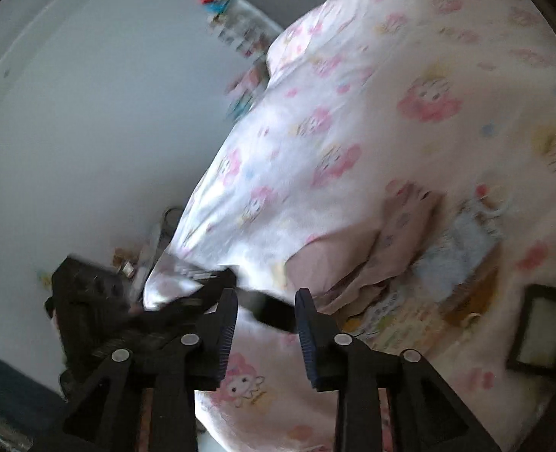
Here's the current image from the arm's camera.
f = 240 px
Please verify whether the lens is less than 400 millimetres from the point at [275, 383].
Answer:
yes
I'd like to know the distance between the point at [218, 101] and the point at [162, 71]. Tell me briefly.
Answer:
603 millimetres
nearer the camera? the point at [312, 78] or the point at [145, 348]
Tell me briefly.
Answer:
The point at [145, 348], I think.
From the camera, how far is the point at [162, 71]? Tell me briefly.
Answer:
Maybe 1516 millimetres.
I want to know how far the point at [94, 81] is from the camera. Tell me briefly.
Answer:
Around 1195 millimetres.
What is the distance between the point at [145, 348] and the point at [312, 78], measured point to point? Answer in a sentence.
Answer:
That's roughly 514 millimetres.
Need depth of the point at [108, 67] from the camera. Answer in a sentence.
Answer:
I'd estimate 1225 millimetres.
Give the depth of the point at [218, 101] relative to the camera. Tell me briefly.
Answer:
Maybe 1864 millimetres.
